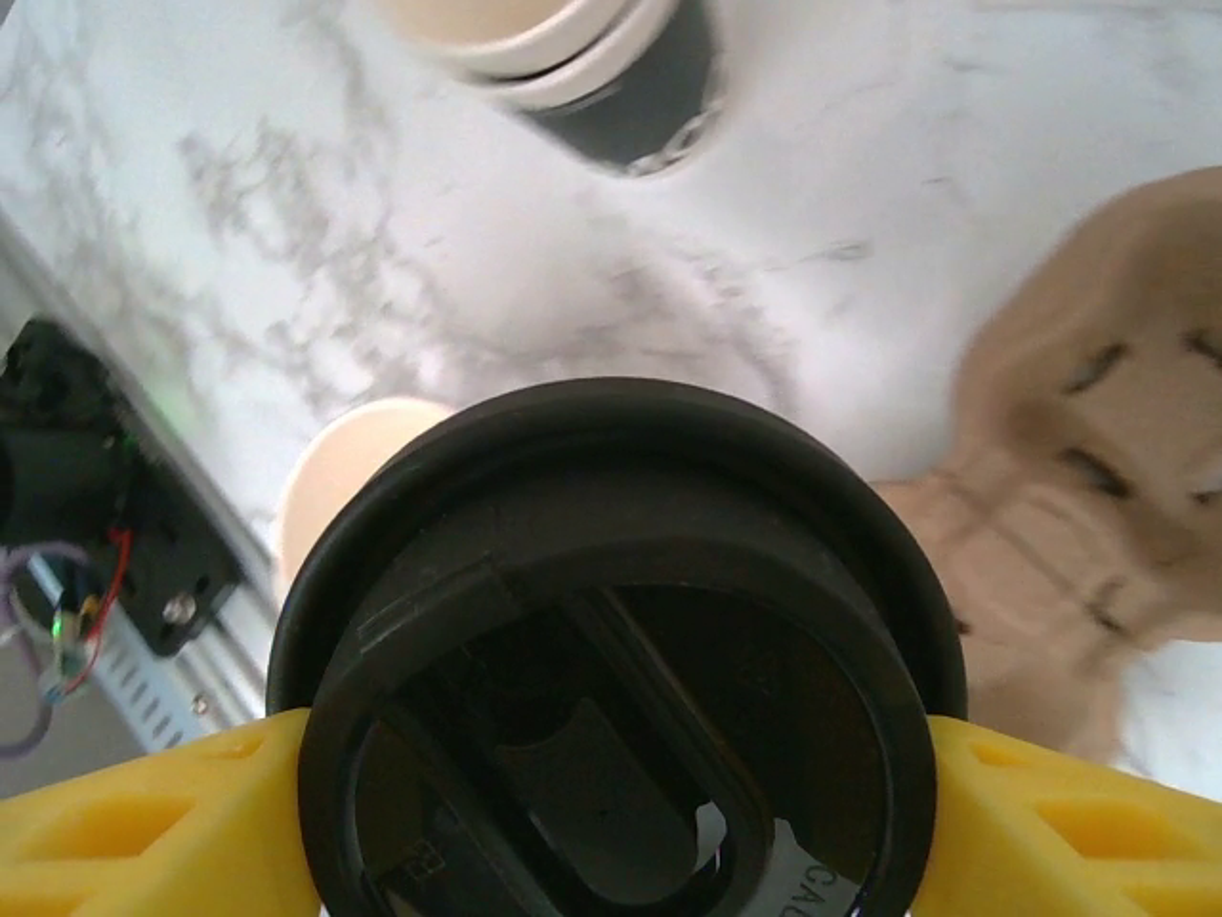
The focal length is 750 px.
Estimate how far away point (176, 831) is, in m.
0.06
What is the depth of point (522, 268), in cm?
31.8
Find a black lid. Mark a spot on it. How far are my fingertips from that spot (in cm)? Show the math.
Where the fingertips would meet: at (615, 754), depth ≈ 9.3 cm
Black lid: at (617, 648), depth ≈ 7.7 cm
Ahead = object depth − fingertip depth = 7.7 − 9.3 = -1.6 cm
Right of the fingertips ≈ 0.0 cm
Down from the fingertips ≈ -1.7 cm
Total distance = √(ahead² + right² + down²) = √((-1.6)² + 0.0² + (-1.7)²) = 2.3 cm
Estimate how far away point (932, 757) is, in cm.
7.9
